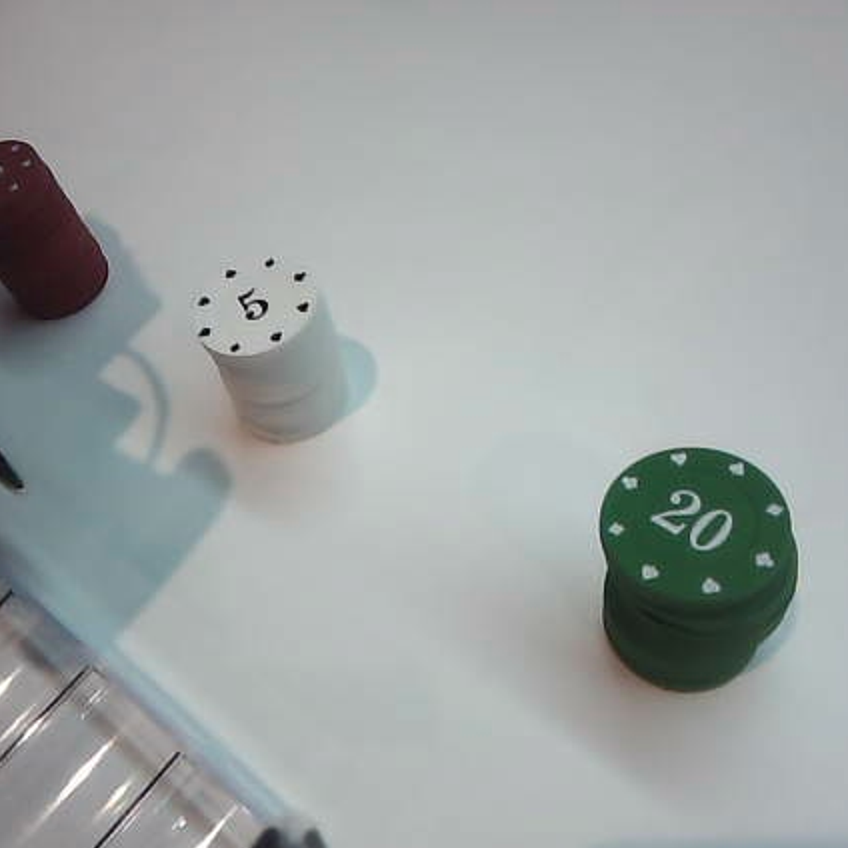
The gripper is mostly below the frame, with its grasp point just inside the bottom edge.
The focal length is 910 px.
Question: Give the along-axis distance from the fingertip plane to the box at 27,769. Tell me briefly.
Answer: About 11.4 cm.

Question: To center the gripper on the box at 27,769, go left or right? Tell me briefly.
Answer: From what I can see, left.

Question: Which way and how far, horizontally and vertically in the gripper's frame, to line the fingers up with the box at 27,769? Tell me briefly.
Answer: Shift 9.3 cm left and 12.5 cm down.

